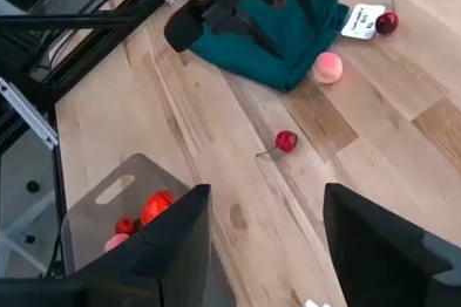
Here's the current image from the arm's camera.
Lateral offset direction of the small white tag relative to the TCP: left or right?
right

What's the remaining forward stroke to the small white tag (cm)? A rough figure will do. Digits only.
36

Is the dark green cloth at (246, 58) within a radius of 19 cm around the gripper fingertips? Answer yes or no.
no

